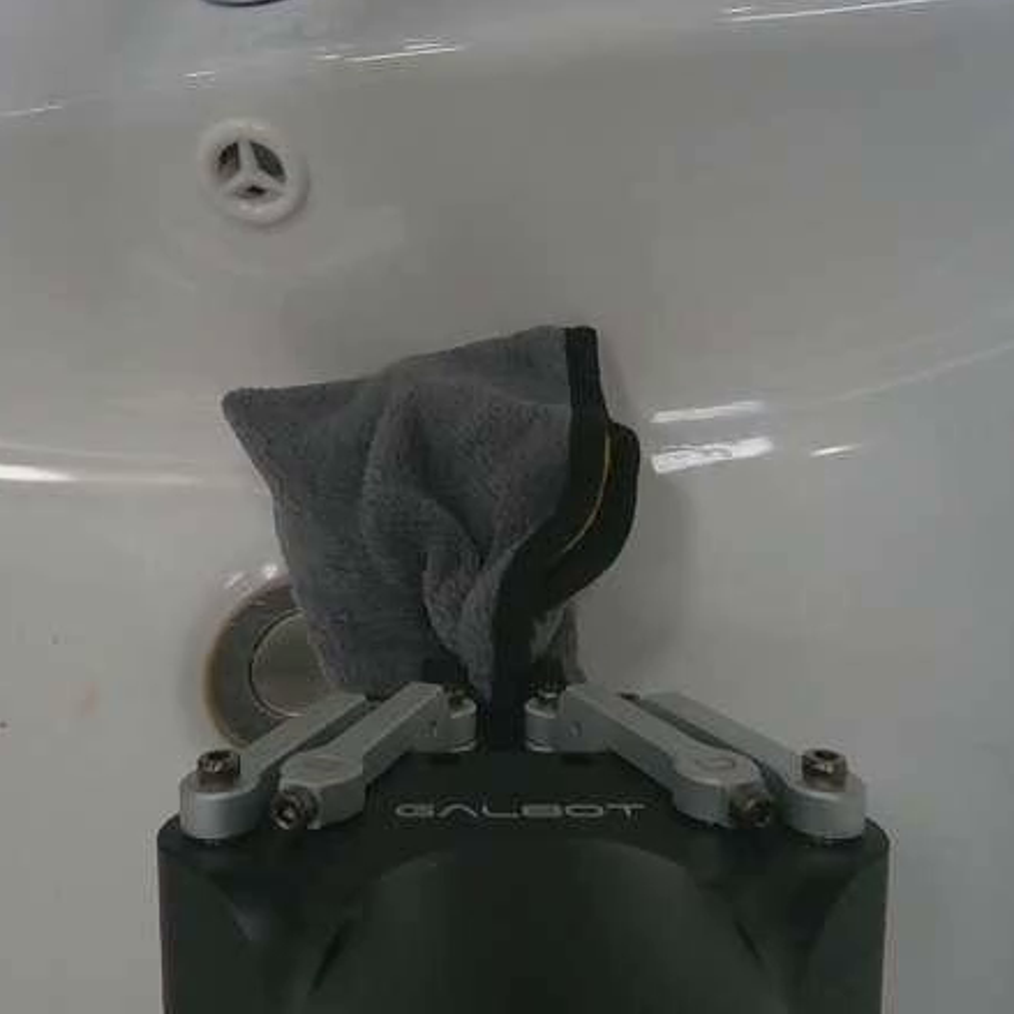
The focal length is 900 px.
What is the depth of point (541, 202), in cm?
21.1
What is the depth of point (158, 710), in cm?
25.2
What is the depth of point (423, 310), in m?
0.23
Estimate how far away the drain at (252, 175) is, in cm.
20.3
